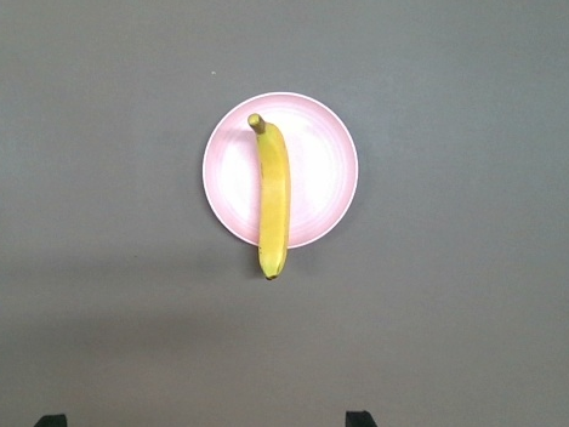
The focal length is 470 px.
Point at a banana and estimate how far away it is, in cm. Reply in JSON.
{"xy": [272, 147], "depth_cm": 55.1}
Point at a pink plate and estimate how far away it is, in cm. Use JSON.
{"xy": [320, 144], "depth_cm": 60.1}
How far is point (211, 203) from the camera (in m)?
0.601
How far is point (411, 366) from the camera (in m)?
0.651
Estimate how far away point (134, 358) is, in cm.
65.4
